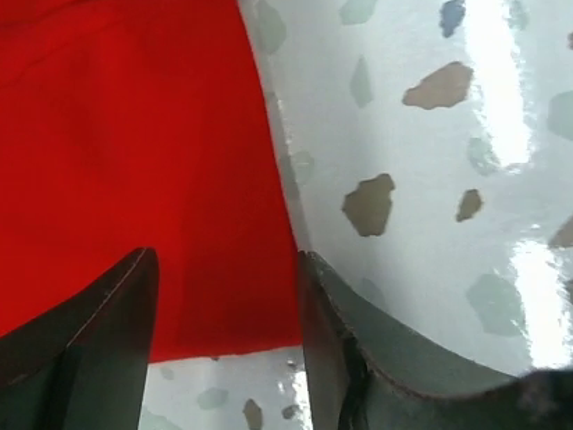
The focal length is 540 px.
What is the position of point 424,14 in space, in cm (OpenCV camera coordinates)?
(4.1, -6.0, 16.0)

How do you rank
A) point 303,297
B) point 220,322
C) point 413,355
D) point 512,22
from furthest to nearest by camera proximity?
point 220,322, point 512,22, point 303,297, point 413,355

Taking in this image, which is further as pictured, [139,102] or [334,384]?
[139,102]

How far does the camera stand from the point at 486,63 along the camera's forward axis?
15.8 centimetres

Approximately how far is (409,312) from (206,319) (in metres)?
0.06

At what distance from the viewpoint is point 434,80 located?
16.1 cm

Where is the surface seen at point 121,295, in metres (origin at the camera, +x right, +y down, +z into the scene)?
(-0.033, 0.016, 0.106)

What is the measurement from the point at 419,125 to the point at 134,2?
0.325 ft

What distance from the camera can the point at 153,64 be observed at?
16.9cm

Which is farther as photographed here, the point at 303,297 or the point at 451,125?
the point at 451,125

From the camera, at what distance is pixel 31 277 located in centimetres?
18.3

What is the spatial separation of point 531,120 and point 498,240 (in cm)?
3.6

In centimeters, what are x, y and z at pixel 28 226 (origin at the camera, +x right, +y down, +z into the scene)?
(-8.8, 0.4, 18.1)

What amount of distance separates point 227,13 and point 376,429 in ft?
0.46

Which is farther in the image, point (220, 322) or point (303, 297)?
point (220, 322)

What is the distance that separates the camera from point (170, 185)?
0.17 meters

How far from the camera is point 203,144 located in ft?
0.56

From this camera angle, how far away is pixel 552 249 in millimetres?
159

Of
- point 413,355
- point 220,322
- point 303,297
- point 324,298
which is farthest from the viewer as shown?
point 220,322

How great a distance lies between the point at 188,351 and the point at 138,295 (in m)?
0.07

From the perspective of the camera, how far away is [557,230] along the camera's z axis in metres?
0.16

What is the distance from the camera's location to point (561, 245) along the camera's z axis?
0.521ft

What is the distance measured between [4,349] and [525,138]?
14.2 centimetres
